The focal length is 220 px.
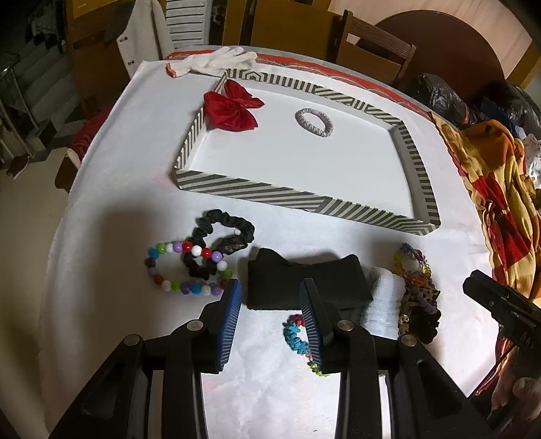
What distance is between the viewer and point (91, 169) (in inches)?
8.03

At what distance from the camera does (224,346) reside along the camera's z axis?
7.1 centimetres

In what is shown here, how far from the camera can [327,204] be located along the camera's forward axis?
21.2cm

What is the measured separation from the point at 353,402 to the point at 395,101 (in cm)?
64.4

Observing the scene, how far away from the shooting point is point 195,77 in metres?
0.318

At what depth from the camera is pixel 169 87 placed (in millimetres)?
295

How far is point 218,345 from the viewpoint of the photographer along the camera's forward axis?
0.067 metres

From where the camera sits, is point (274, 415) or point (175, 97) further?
point (175, 97)

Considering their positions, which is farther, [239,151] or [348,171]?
[348,171]

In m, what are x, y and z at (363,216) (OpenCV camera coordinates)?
(0.105, -0.004, 0.226)

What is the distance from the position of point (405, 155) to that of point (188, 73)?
0.427 meters

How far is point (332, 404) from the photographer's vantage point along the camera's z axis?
0.147m

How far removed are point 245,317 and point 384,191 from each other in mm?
245

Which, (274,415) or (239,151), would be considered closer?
(274,415)

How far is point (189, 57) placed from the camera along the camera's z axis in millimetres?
333

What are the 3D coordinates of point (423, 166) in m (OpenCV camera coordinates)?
(0.244, -0.088, 0.272)

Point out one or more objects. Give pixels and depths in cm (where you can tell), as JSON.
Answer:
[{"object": "little blue bracelet", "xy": [295, 332]}, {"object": "black scrunchie", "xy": [225, 229], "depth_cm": 20.5}, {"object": "black cloth band", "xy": [276, 286]}, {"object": "white folded cloth", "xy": [384, 295], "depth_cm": 17.1}]

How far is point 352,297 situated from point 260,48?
59.1cm
